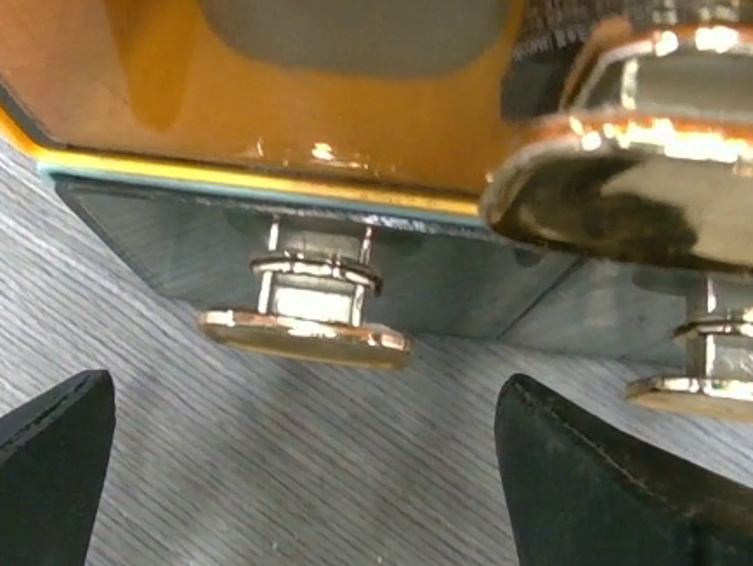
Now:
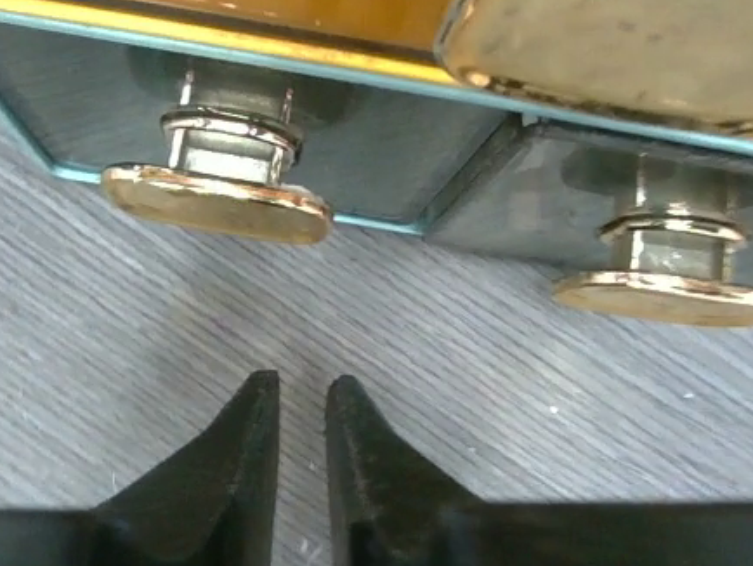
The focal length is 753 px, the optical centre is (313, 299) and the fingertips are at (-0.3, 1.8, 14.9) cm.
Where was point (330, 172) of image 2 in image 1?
[409, 298]
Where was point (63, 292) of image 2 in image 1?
[149, 388]
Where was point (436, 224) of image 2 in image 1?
[509, 330]
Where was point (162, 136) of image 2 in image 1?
[252, 276]
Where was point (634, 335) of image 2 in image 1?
[708, 433]
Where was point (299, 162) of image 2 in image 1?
[380, 294]
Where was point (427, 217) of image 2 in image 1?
[501, 326]
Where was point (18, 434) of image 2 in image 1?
[105, 522]
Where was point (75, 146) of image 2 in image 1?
[173, 285]
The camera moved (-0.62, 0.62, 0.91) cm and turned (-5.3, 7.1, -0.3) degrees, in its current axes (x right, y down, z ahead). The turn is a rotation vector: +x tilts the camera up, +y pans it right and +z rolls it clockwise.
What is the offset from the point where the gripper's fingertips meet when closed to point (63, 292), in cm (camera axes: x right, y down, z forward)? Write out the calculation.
In image 1: (149, 388)
Lens distortion: small
With the camera's turn undone = (149, 388) rotated by (5.3, -7.1, 0.3) degrees = (49, 319)
Parallax in y = 319 - 292 = 27 px
Pixels from centre = 319 - 299 = 20 px
Depth = (focal length · move down - pixels from centre · move ahead) / parallax = (753 · 0.62 - 20 · 0.91) / 27 = (466.86 - 18.2) / 27 = 448.66 / 27 = 16.6 cm
Right of the camera = (x - centre x) · depth / focal length = (63 - 313) · 16.6 / 753 = -5.5 cm
Down from the camera = (y - centre y) · depth / focal length = (292 - 299) · 16.6 / 753 = -0.2 cm
Offset = (right, down, depth) - fingertips = (-5.5, -0.2, 16.6) - (-0.3, 1.8, 14.9) = (-5.2, -2.0, 1.7) cm
Would the fingertips close on that exact spot? no
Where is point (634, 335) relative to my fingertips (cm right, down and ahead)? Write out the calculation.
In image 1: (708, 433)
Lens distortion: small
With the camera's turn undone = (708, 433) rotated by (5.3, -7.1, 0.3) degrees = (591, 358)
Parallax in x = 591 - 634 = -43 px
Pixels from centre = 591 - 313 = 278 px
Depth = (focal length · move right - pixels from centre · move ahead) / parallax = (753 · (-0.62) - 278 · 0.91) / (-43) = (-466.86 - 252.98) / (-43) = -719.84 / (-43) = 16.7 cm
Right of the camera = (x - centre x) · depth / focal length = (634 - 313) · 16.7 / 753 = 7.1 cm
Down from the camera = (y - centre y) · depth / focal length = (335 - 299) · 16.7 / 753 = 0.8 cm
Offset = (right, down, depth) - fingertips = (7.1, 0.8, 16.7) - (-0.3, 1.8, 14.9) = (7.4, -1.0, 1.8) cm
Would the fingertips close on that exact spot? no
